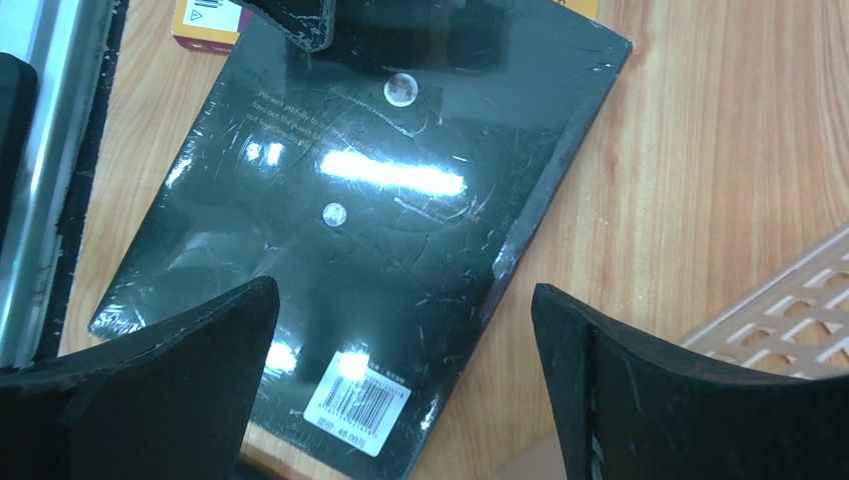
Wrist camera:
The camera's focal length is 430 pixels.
Query: The black book at (372, 162) closer than 3.7 cm to the fingertips?
Result: No.
